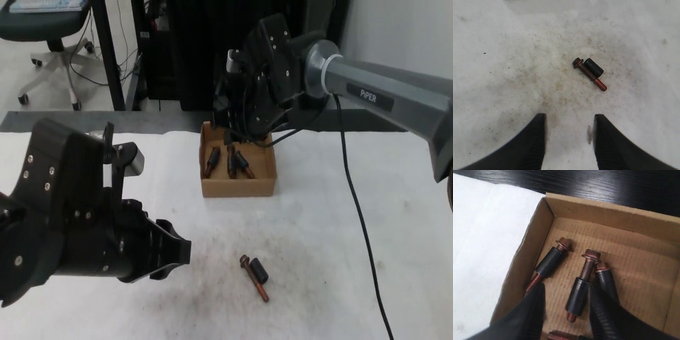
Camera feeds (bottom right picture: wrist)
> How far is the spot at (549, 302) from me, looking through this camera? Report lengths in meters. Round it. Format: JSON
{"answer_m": 0.20}
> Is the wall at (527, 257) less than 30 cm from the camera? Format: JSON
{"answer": true}
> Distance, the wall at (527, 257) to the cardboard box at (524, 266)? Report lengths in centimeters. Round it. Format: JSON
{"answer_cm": 1}
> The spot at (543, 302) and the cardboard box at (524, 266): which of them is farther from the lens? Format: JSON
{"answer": "cardboard box at (524, 266)"}
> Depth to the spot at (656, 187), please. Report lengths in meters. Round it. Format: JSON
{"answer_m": 0.20}
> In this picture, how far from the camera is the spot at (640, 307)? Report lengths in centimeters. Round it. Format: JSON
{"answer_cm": 18}
